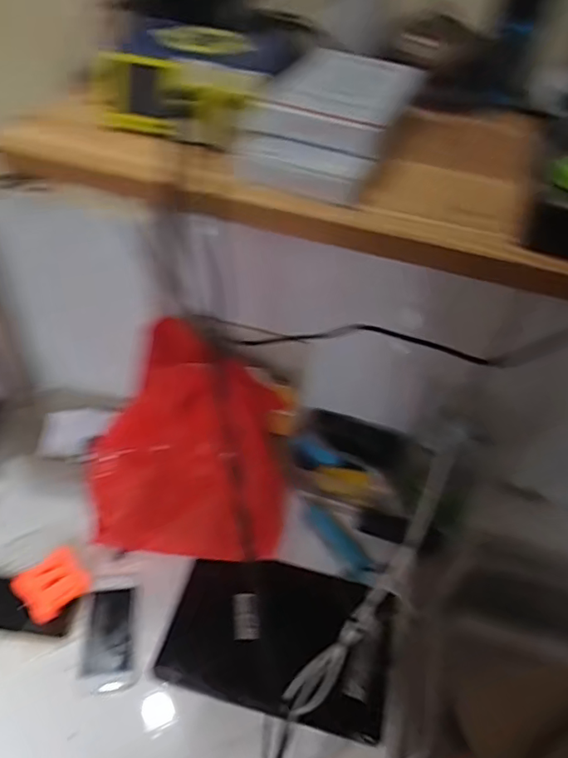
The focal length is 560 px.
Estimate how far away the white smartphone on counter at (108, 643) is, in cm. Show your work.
Edge pixels: (111, 581), (111, 693)
Actual size ≈ 14.2 cm
Size in pixels = 693 − 581 = 112 px
Depth = focal length × actual size / size in pixels = 560 × 14.2 / 112 = 71.0 cm
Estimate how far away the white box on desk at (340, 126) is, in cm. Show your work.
Edge pixels: (243, 113), (382, 152)
Actual size ≈ 10.5 cm
Size in pixels = √((382 − 243)² + (152 − 113)²) = 144 px
Depth = focal length × actual size / size in pixels = 560 × 10.5 / 144 = 40.8 cm
